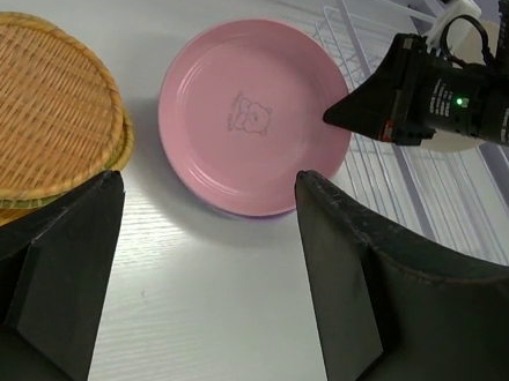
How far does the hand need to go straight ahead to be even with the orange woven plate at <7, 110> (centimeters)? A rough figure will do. 17 cm.
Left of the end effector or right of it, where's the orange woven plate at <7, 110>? Left.
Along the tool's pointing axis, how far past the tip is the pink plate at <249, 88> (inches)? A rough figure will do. 10 in.
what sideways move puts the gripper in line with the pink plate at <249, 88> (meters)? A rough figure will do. Right: 0.03 m.
